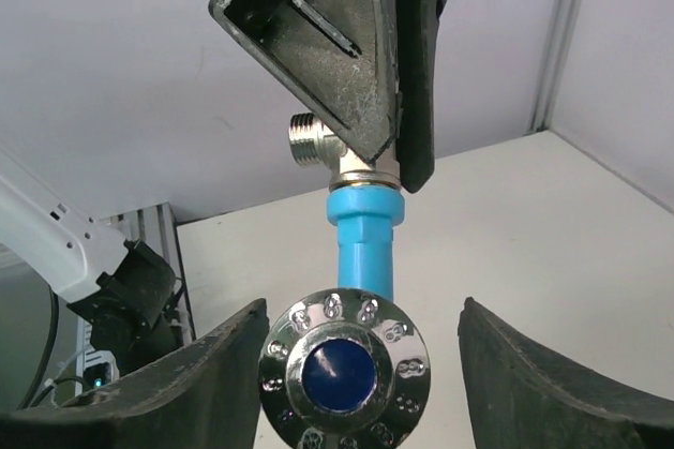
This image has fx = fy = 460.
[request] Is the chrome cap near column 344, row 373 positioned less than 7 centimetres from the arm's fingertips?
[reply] yes
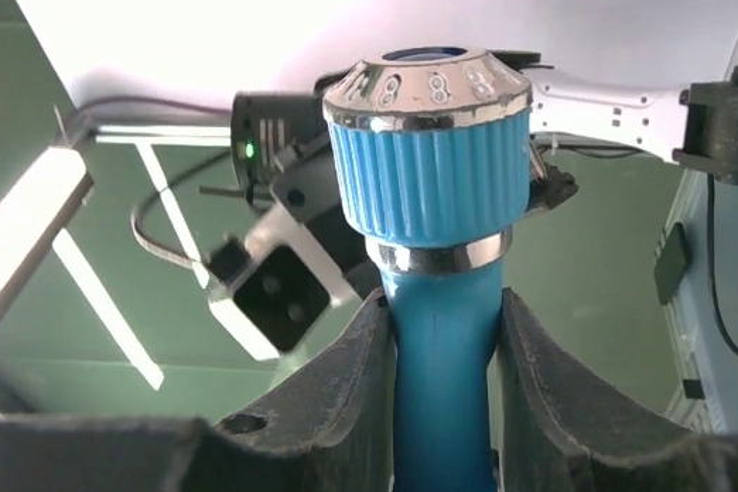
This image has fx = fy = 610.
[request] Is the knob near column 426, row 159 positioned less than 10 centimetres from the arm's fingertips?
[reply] yes
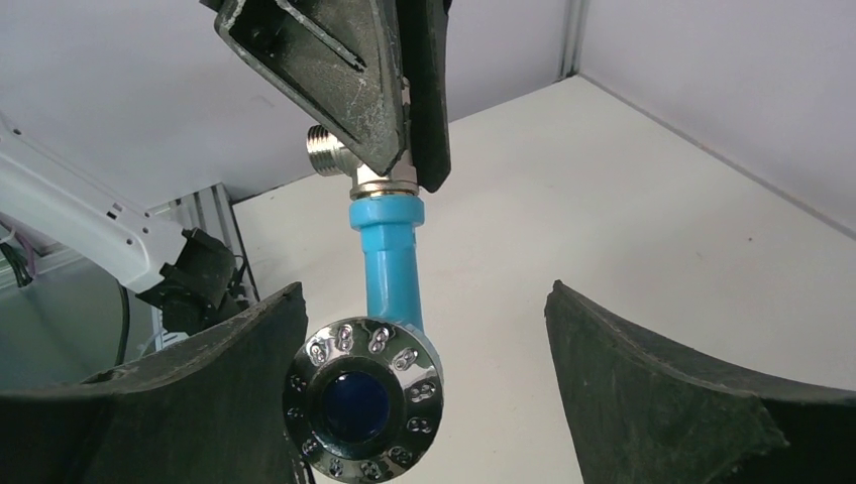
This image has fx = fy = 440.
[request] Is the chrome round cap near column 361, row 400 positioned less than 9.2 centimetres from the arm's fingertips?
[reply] yes
